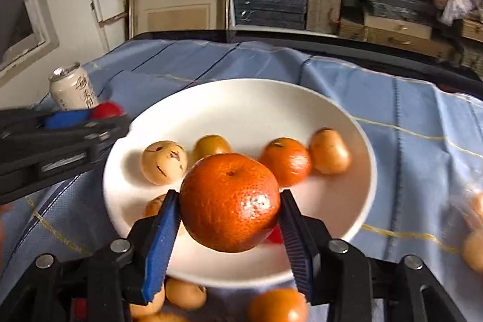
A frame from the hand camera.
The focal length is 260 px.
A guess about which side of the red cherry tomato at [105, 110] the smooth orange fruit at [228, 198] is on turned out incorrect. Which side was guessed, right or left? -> Left.
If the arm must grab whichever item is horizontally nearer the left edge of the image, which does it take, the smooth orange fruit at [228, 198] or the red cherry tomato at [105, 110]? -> The red cherry tomato.
